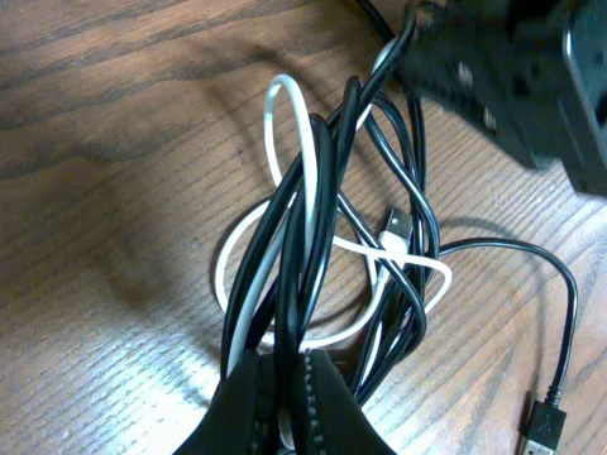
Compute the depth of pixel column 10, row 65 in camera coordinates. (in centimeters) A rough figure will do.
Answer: Approximately 13 cm.
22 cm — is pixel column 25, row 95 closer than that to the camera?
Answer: Yes.
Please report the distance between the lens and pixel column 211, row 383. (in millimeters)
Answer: Approximately 154 mm.
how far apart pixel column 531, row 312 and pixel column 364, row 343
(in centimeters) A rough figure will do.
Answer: Approximately 12 cm.
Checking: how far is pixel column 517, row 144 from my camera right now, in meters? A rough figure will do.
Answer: Approximately 0.14 m.
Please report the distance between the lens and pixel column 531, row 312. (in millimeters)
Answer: Approximately 235 mm.
